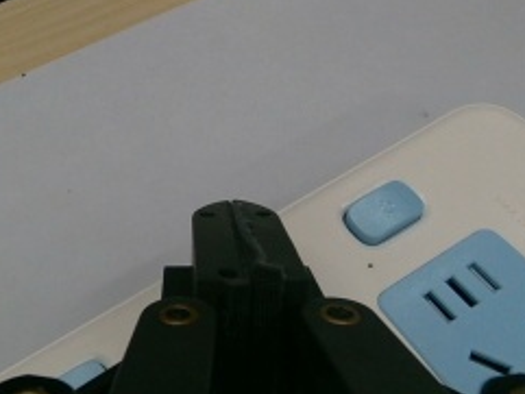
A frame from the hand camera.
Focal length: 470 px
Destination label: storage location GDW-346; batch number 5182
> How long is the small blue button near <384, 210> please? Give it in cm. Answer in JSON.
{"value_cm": 1.8}
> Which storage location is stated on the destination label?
GDW-346
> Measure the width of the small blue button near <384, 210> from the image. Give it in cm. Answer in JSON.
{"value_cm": 1.2}
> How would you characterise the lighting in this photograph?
Rather dim and soft
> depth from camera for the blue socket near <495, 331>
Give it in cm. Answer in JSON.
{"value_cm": 9.8}
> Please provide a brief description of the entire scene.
A dark gripper with its jaws together extends from the bottom edge over a white power strip with blue fittings. The strip rests on a plain, pale grey surface. A light wood-coloured area is visible in the upper left corner.
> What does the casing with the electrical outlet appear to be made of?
Plastic
